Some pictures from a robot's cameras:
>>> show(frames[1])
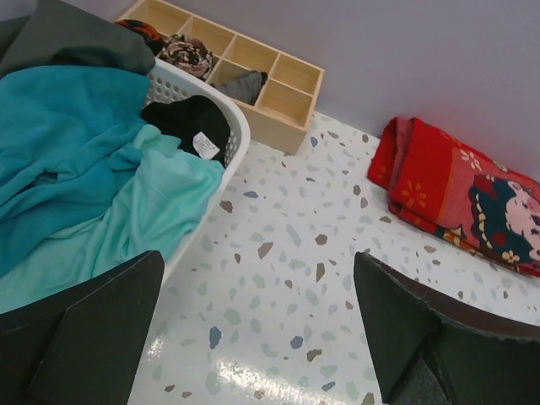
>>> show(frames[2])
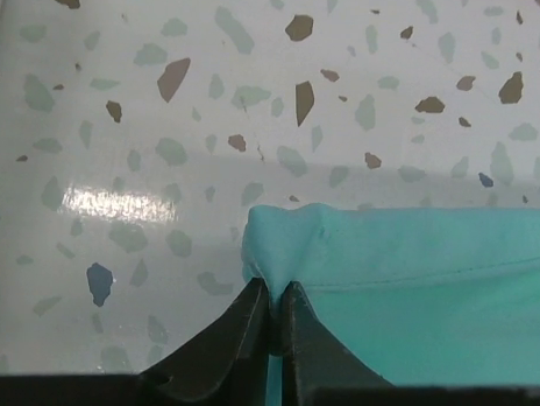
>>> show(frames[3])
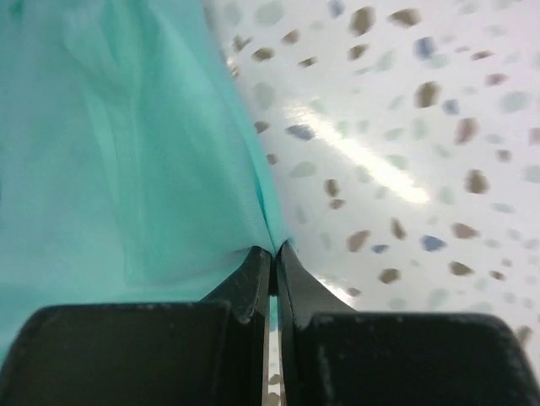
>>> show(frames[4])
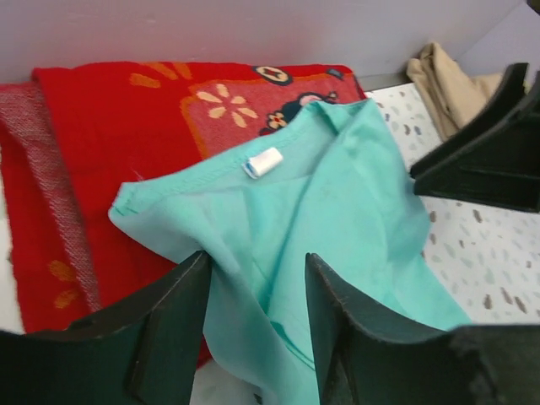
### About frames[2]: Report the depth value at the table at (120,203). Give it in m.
0.244 m.

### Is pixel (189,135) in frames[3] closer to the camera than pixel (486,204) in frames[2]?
Yes.

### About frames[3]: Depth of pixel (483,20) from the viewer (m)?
0.234 m.

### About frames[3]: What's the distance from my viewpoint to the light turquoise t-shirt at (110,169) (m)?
0.214 m.

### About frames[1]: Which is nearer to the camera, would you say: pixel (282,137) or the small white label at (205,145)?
The small white label at (205,145).

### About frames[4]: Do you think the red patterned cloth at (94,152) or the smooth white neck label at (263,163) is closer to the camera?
The red patterned cloth.

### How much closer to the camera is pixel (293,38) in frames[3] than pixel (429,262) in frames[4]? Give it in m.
0.104 m.

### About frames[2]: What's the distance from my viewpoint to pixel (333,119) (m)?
0.262 m.

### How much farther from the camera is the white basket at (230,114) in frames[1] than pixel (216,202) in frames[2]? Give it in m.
0.137 m.

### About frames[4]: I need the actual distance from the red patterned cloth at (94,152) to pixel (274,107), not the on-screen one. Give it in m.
0.138 m.

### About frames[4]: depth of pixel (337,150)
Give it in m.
0.241 m.

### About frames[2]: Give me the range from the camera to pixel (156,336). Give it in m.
0.236 m.

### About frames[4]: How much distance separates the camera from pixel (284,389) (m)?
0.158 m.

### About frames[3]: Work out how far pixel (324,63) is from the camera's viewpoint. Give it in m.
0.237 m.

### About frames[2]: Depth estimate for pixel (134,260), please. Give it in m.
0.240 m.

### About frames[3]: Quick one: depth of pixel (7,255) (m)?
0.227 m.

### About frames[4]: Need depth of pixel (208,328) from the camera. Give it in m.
0.161 m.

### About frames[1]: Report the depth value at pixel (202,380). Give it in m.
0.311 m.

